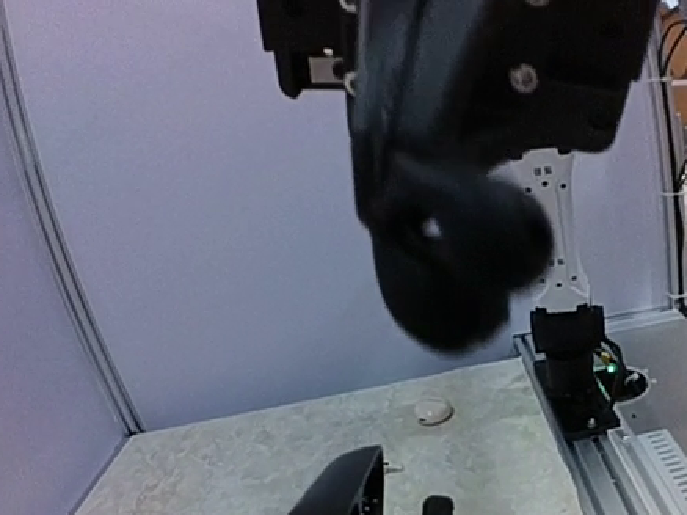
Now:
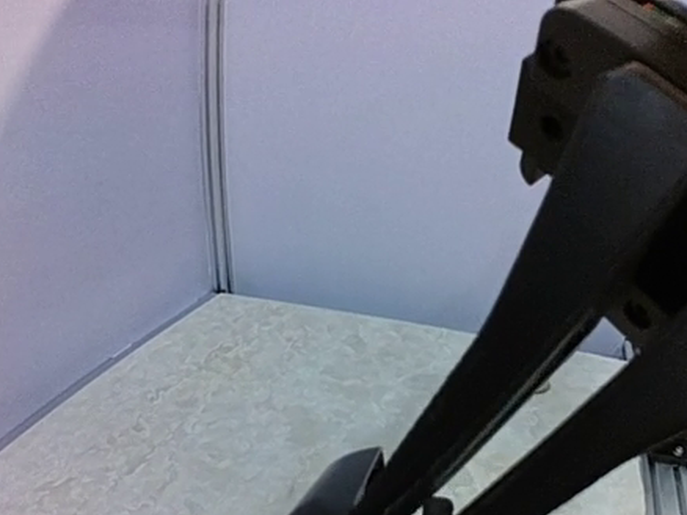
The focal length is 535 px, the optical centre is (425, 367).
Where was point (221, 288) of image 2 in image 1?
[132, 430]
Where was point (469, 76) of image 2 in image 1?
[278, 152]
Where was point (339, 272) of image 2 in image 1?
[230, 377]
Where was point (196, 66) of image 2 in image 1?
[35, 232]
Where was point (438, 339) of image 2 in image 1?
[339, 406]
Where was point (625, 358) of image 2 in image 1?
[519, 354]
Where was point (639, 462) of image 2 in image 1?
[557, 447]
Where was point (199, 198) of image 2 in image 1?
[81, 354]
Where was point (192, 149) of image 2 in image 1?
[57, 312]
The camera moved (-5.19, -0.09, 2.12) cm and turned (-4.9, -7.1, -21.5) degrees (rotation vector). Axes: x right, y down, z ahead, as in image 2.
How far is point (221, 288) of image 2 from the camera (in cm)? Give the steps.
Match in image 1: (132, 430)
Lens distortion: too large to triangulate
Depth: about 96.9 cm
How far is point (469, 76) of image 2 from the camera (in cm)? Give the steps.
Match in image 1: (278, 152)
Lens distortion: too large to triangulate
Depth: about 69.9 cm
